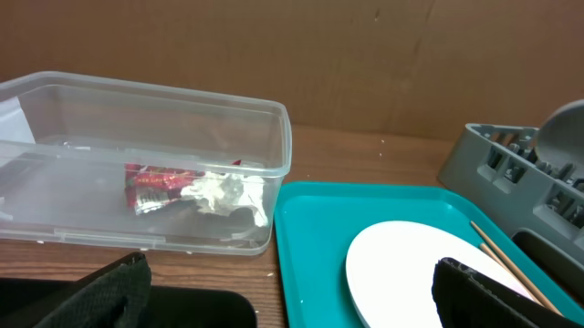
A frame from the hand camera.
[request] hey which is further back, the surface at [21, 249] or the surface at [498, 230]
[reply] The surface at [498, 230] is the more distant one.
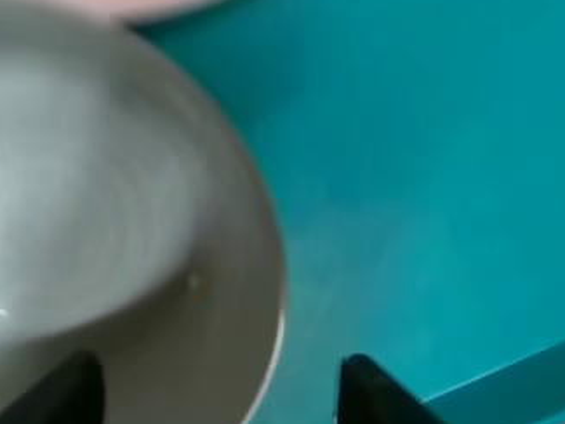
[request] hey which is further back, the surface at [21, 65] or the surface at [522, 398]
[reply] The surface at [522, 398] is the more distant one.
